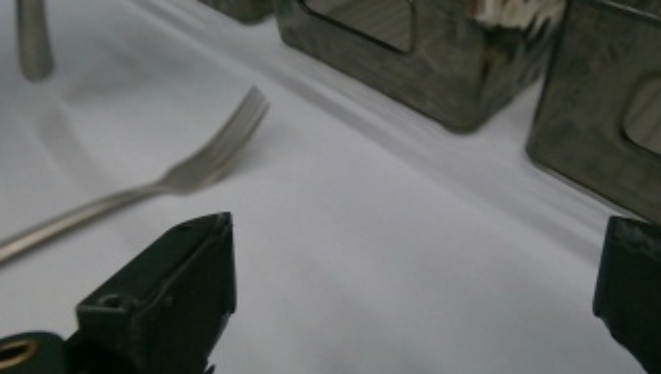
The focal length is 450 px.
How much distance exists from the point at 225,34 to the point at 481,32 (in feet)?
0.636

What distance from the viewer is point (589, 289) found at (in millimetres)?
153

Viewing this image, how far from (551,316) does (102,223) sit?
0.622 feet

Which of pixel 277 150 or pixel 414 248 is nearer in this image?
pixel 414 248

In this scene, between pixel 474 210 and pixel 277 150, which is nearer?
pixel 474 210

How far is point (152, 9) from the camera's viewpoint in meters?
0.354

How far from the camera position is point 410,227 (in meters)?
0.183

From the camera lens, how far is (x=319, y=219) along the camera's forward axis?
193 millimetres

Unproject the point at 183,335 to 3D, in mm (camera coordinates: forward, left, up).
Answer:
(71, 22, -23)

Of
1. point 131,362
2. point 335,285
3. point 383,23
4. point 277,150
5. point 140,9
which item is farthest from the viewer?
point 140,9

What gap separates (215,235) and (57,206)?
17.3cm

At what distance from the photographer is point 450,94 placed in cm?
20.6

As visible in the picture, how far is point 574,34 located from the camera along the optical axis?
0.150 meters

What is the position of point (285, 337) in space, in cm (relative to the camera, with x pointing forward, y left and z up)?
(15.8, 1.5, -5.3)

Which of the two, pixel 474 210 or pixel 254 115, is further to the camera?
pixel 254 115

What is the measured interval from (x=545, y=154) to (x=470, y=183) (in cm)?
3.4

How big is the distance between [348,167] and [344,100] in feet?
0.167

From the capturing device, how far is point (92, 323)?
0.201ft

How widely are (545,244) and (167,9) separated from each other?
0.315 m

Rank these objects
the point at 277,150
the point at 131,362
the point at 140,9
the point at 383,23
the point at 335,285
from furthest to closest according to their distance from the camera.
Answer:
the point at 140,9 > the point at 383,23 > the point at 277,150 > the point at 335,285 > the point at 131,362

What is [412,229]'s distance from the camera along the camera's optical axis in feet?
0.597

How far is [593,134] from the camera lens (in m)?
0.165

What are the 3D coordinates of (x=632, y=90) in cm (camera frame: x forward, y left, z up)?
(14.5, -10.2, 3.3)
